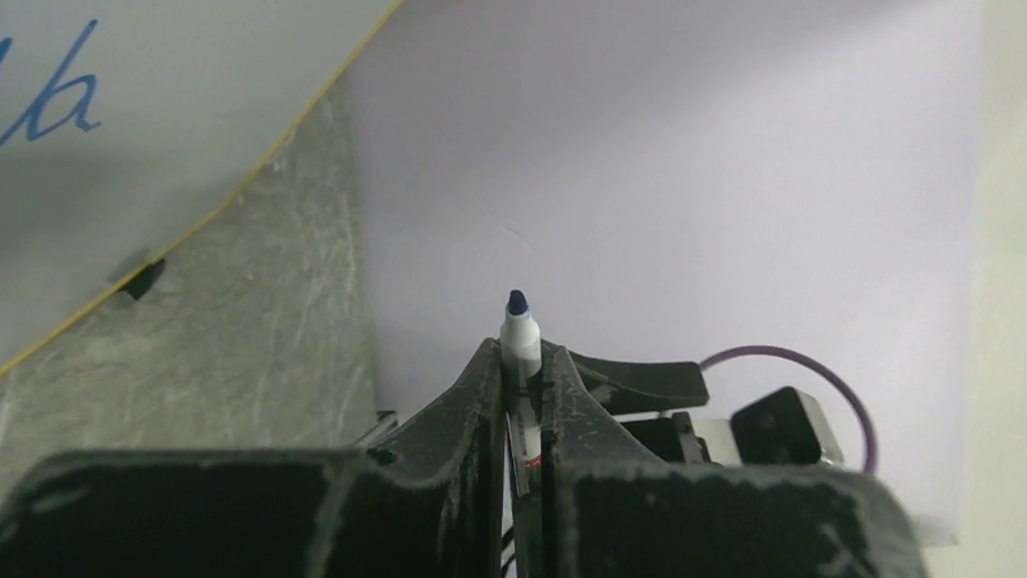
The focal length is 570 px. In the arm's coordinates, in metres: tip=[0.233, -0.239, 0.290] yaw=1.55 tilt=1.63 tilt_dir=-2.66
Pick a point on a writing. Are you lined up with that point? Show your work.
Writing: at (29, 123)
Going straight down, the gripper lands: left of the picture
Error right in the picture ≈ -0.071 m (measured in the arm's xy plane; from this camera angle, the point appears right of the landing spot)
Error up in the picture ≈ -0.012 m
Picture right, in the arm's axes = (cos(yaw), sin(yaw)) = (cos(1.55), sin(1.55)) = (0.021, 1.000)
Picture up, in the arm's axes = (-sin(yaw), cos(yaw)) = (-1.000, 0.021)
Move = error right * picture right + error up * picture up = -0.071 * (0.021, 1.000) + (-0.012) * (-1.000, 0.021) = (0.011, -0.071) m
New position = tip + move = (0.233, -0.239) + (0.011, -0.071) = (0.244, -0.310) m
Length of the move = sqrt(0.011^2 + (-0.071)^2) = 0.072 m
Lined up (within 0.02 m)? 0.072 >= 0.02, so no
